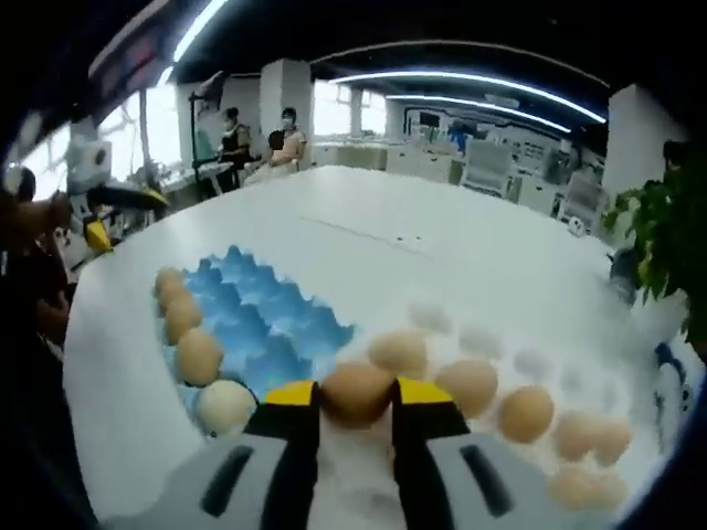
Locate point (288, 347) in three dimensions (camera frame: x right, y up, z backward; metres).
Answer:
(-0.051, -0.056, -0.162)

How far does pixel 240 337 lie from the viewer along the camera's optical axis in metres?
0.173

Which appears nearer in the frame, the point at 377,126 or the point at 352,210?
the point at 352,210

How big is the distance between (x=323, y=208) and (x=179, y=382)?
0.440 meters

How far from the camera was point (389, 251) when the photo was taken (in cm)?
33.9

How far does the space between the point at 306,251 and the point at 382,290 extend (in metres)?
0.139

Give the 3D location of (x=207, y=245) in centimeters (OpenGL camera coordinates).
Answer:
(-27.4, 5.1, -36.0)

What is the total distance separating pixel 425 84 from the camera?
13.469ft

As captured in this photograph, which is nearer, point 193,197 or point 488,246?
point 488,246

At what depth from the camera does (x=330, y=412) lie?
0.098 meters

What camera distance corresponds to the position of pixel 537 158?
166.57 inches

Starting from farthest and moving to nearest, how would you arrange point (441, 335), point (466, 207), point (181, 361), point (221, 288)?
point (466, 207), point (221, 288), point (441, 335), point (181, 361)

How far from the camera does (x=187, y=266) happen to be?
0.994 ft

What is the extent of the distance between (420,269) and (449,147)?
99.59 inches

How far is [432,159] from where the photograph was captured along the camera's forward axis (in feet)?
6.910

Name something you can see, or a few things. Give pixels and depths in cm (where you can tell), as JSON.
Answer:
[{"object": "blue egg tray", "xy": [265, 320], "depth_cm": 18.3}, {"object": "brown egg", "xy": [356, 388], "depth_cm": 10.3}, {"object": "white tray", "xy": [519, 356]}]

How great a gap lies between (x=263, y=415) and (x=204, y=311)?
0.161 m

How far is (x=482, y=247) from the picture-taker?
357 millimetres
